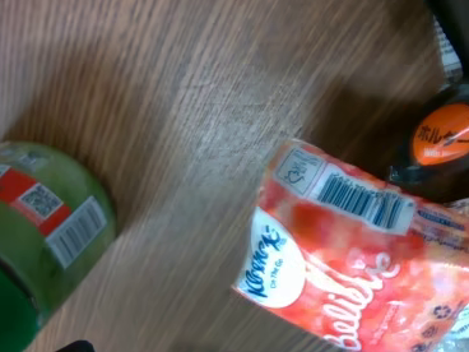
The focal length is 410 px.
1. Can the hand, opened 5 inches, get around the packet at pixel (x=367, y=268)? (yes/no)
Yes.
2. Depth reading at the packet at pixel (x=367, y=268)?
About 4.6 inches.
